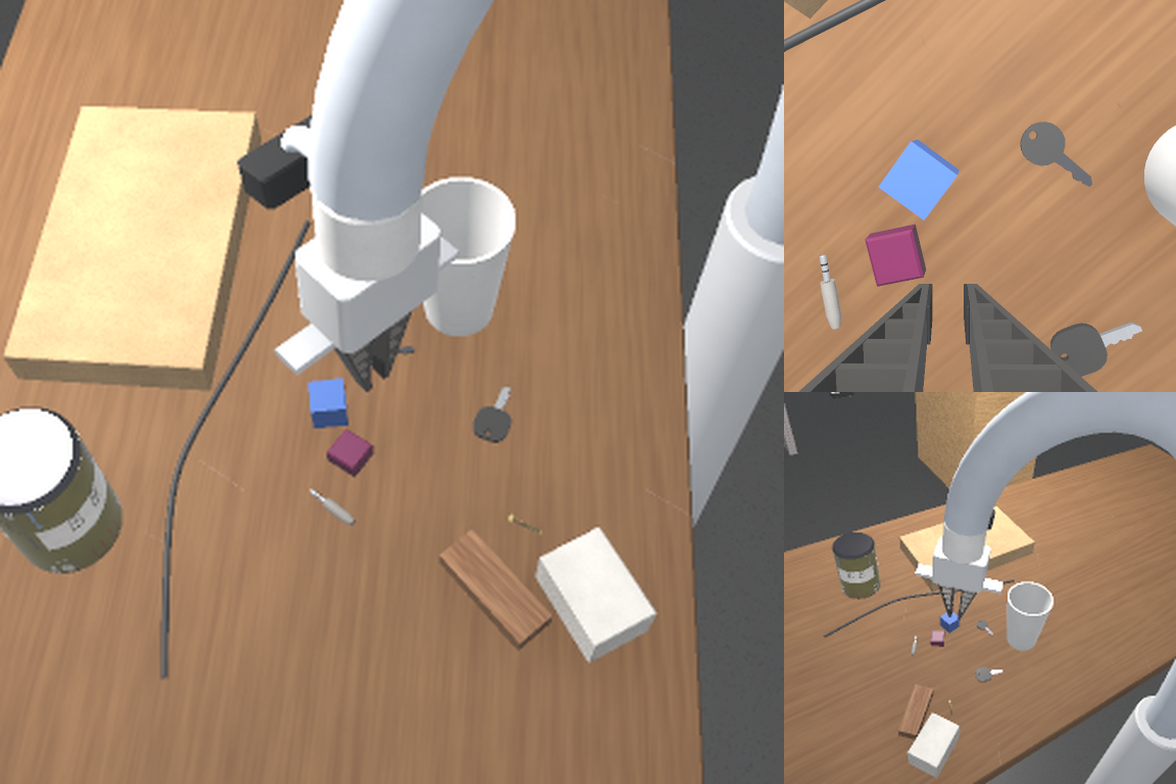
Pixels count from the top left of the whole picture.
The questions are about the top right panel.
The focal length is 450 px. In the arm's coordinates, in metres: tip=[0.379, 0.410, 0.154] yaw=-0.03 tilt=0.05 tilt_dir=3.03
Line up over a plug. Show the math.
Plug: at (830, 295)
Spot straight below the gripper: (955, 244)
Gap right in the image ~ -0.064 m
Gap up in the image ~ -0.026 m
Image right, in the arm's axes = (cos(yaw), sin(yaw)) = (cos(-0.03), sin(-0.03)) = (1.000, -0.030)
Image up, in the arm's axes = (-sin(yaw), cos(yaw)) = (0.030, 1.000)
Move = gap right * image right + gap up * image up = -0.064 * (1.000, -0.030) + (-0.026) * (0.030, 1.000) = (-0.065, -0.024) m
Target = tip + move = (0.379, 0.410) + (-0.065, -0.024) = (0.314, 0.386) m
Length of the move = sqrt((-0.065)**2 + (-0.024)**2) = 0.069 m
Lined up before the move (within 0.02 m)? 0.069 >= 0.02, so no
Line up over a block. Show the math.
Block: at (895, 255)
Spot straight below the gripper: (955, 244)
Gap right in the image ~ -0.029 m
Gap up in the image ~ -0.002 m
Image right, in the arm's axes = (cos(yaw), sin(yaw)) = (cos(-0.03), sin(-0.03)) = (1.000, -0.030)
Image up, in the arm's axes = (-sin(yaw), cos(yaw)) = (0.030, 1.000)
Move = gap right * image right + gap up * image up = -0.029 * (1.000, -0.030) + (-0.002) * (0.030, 1.000) = (-0.029, -0.001) m
Target = tip + move = (0.379, 0.410) + (-0.029, -0.001) = (0.350, 0.409) m
Length of the move = sqrt((-0.029)**2 + (-0.001)**2) = 0.029 m
Lined up before the move (within 0.02 m)? 0.029 >= 0.02, so no
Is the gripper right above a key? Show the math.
Key: at (1051, 150)
Spot straight below the gripper: (955, 244)
Gap right in the image ~ 0.045 m
Gap up in the image ~ 0.047 m
Image right, in the arm's axes = (cos(yaw), sin(yaw)) = (cos(-0.03), sin(-0.03)) = (1.000, -0.030)
Image up, in the arm's axes = (-sin(yaw), cos(yaw)) = (0.030, 1.000)
Move = gap right * image right + gap up * image up = 0.045 * (1.000, -0.030) + 0.047 * (0.030, 1.000) = (0.046, 0.046) m
Target = tip + move = (0.379, 0.410) + (0.046, 0.046) = (0.425, 0.456) m
Length of the move = sqrt(0.046**2 + 0.046**2) = 0.065 m
Lined up (within 0.02 m)? 0.065 >= 0.02, so no
